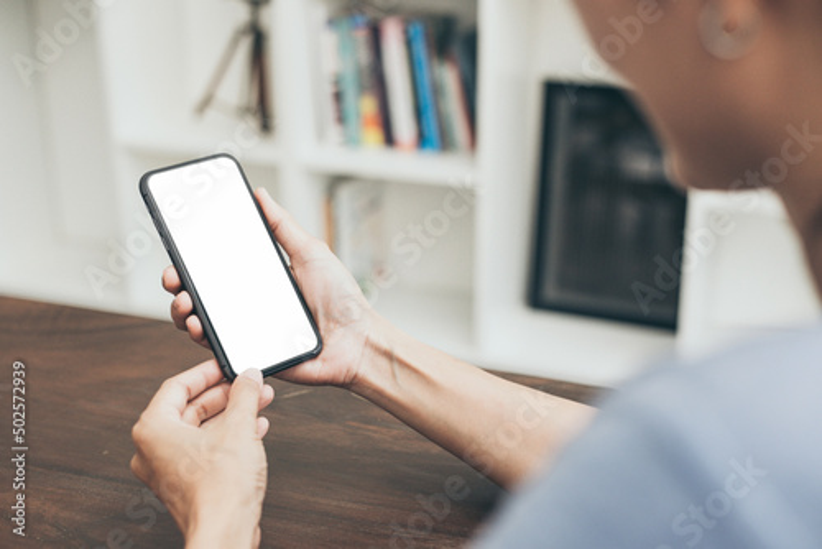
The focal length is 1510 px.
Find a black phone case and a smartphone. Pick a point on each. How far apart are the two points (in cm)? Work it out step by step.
Black phone case: at (193, 286), depth ≈ 92.0 cm
Smartphone: at (230, 265), depth ≈ 94.0 cm
Gap across the image ≈ 2.5 cm
Depth gap = 94.0 − 92.0 = 2.0 cm
Distance = √(gap across the image² + depth gap²) = √(2.5² + 2.0²) = 3.2 cm
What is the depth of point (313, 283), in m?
0.990
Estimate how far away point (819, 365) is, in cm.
54.0
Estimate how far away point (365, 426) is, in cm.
89.2
